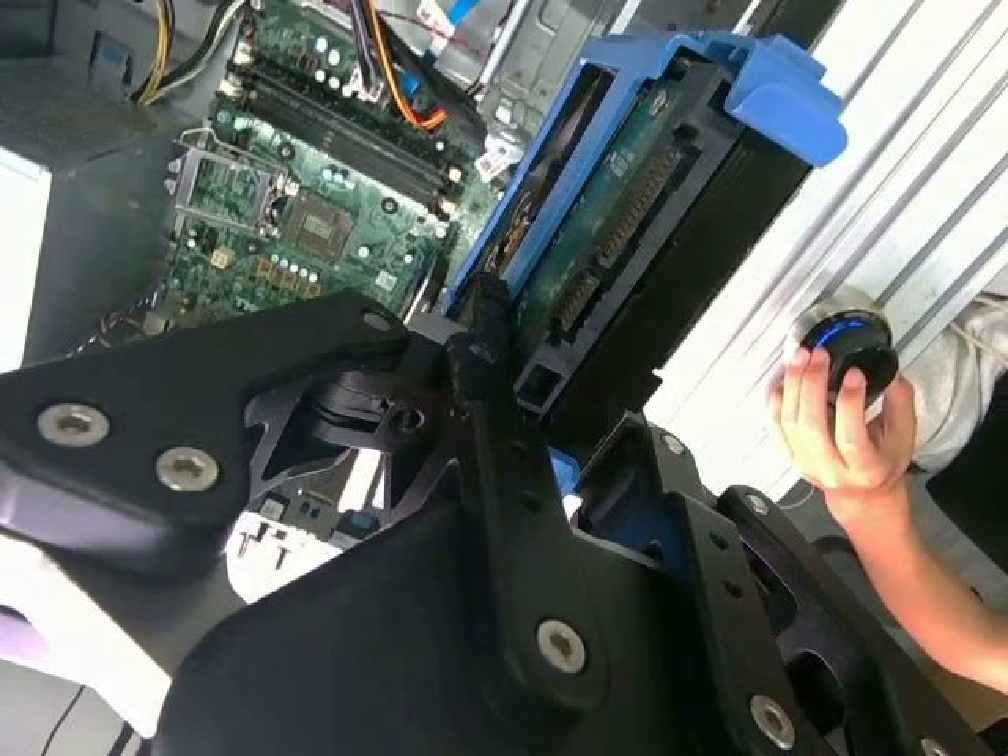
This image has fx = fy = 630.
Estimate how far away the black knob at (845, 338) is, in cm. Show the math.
Actual span: about 7.8 cm
Opposite edges: (824, 299), (876, 394)
Span in the image = sqrt((876 - 824)^2 + (394 - 299)^2) = 108 px
Depth = focal length * actual span / span in the image = 630 * 7.8 / 108 = 45.5 cm
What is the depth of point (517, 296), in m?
0.156
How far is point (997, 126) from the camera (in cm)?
40.0
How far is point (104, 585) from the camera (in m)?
0.062
